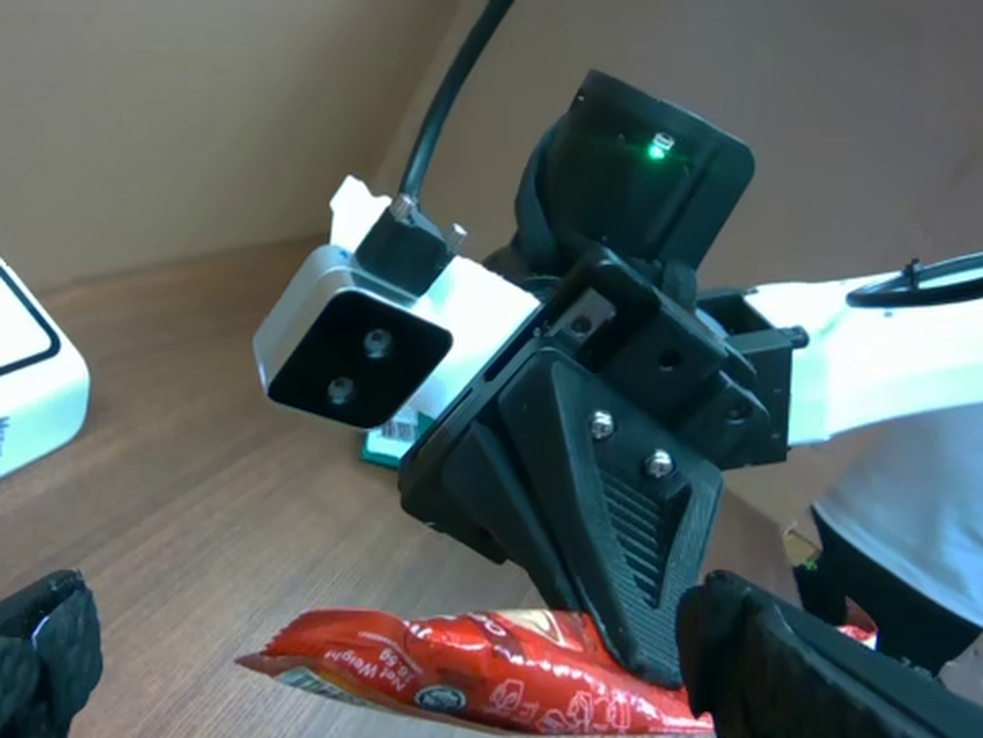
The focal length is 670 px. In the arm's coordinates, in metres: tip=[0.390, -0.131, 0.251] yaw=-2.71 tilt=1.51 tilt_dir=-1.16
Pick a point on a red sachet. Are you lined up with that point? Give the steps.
Red sachet: at (517, 673)
Going straight down, the gripper lands at: (350, 663)
Offset right in the image ≈ 0.029 m
Offset up in the image ≈ 0.005 m
Image right, in the arm's axes = (cos(yaw), sin(yaw)) = (cos(-2.71), sin(-2.71)) = (-0.908, -0.418)
Image up, in the arm's axes = (-sin(yaw), cos(yaw)) = (0.418, -0.908)
Move = offset right × image right + offset up × image up = 0.029 × (-0.908, -0.418) + 0.005 × (0.418, -0.908) = (-0.024, -0.017) m
Goal = tip + move = (0.390, -0.131) + (-0.024, -0.017) = (0.366, -0.148) m
Distance to move = √((-0.024)² + (-0.017)²) = 0.029 m
Lined up (within 0.02 m)? 0.029 ≥ 0.02, so no
